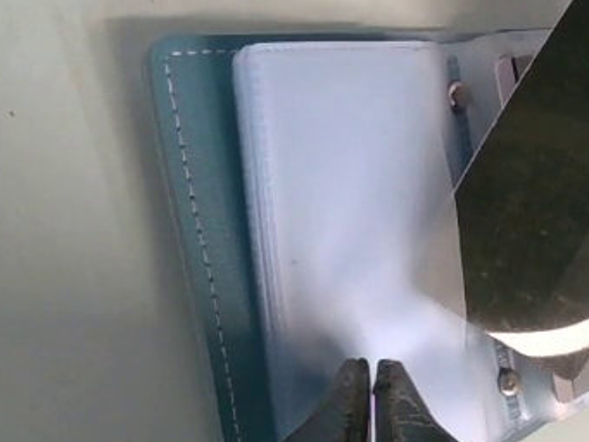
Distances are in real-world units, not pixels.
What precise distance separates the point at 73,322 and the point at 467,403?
9.0 centimetres

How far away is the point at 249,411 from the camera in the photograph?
5.28 inches

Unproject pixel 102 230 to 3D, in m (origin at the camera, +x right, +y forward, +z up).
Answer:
(-0.032, 0.131, -0.002)

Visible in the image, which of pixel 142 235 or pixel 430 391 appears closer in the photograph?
pixel 142 235

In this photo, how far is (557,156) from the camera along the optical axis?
0.16m

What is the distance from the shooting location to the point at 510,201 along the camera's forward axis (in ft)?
0.54

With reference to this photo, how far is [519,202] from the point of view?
16.4cm

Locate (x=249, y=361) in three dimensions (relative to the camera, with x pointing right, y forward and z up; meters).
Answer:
(-0.008, 0.134, -0.025)

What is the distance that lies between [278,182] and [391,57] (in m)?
0.04

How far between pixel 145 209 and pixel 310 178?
0.03m

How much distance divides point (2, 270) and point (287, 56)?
0.195ft

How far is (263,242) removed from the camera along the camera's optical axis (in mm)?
132

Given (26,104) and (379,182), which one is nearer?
(26,104)

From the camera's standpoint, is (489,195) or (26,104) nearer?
(26,104)

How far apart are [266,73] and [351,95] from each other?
21 mm

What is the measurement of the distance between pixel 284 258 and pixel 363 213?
0.02 meters

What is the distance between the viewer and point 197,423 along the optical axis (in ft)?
0.45

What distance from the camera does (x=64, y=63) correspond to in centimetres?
13.0

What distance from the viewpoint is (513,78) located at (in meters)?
0.18

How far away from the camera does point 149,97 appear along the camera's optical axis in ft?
0.45

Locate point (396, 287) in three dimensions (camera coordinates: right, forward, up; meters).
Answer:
(0.021, 0.152, -0.014)
